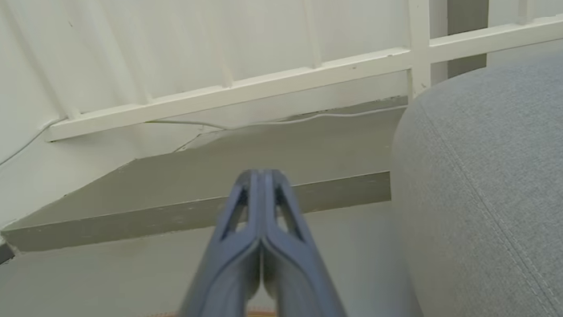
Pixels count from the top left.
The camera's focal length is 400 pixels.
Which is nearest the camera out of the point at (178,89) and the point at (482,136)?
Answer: point at (482,136)
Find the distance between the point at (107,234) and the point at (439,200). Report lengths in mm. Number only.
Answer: 749
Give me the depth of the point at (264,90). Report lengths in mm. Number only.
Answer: 824
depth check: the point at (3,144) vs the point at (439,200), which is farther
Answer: point at (3,144)
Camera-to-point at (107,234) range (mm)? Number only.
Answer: 872
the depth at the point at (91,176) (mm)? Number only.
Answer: 993
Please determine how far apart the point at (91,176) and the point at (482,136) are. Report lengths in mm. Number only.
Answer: 927
